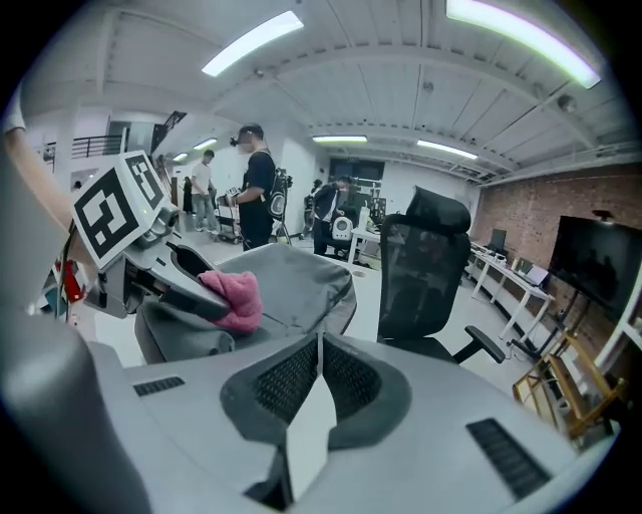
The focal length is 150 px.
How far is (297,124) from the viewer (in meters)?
2.752

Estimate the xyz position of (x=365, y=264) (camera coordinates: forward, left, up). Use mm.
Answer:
(2735, -840, -51)

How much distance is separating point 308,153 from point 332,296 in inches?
169.76

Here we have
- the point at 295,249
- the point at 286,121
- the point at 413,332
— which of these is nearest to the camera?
the point at 295,249

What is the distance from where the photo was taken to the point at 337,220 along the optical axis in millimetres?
2482

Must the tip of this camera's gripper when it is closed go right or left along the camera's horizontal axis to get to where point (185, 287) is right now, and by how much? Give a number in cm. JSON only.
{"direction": "left", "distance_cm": 12.2}

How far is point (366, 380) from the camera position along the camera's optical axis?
2.44 inches

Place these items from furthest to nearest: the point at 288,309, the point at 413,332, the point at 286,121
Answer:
the point at 286,121, the point at 413,332, the point at 288,309

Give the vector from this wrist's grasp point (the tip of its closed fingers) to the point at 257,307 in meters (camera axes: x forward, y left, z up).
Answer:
(0.081, 0.076, -0.008)

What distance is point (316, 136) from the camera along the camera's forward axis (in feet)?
8.920

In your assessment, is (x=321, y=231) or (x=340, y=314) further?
(x=321, y=231)

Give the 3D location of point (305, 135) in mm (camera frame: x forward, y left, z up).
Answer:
(3090, 363, 3127)

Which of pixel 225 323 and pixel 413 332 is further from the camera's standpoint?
pixel 413 332

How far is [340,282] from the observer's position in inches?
14.31

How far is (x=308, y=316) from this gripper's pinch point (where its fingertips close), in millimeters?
159

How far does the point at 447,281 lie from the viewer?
0.591 m

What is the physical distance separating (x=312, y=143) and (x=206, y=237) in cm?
363.4

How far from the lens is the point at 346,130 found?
272.2cm

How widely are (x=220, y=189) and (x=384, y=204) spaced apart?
445.6 centimetres

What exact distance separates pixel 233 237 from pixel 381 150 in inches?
180.46

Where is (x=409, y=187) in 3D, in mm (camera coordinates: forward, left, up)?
(3931, -2712, 2260)

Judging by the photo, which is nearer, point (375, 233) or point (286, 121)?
point (375, 233)

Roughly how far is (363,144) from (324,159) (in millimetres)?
1334

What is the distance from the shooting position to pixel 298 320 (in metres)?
0.248

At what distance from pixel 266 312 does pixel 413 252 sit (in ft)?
1.946

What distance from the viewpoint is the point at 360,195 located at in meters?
4.695

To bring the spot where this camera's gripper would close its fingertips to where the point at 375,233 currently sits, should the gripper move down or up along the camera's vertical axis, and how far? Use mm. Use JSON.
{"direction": "up", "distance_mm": 383}
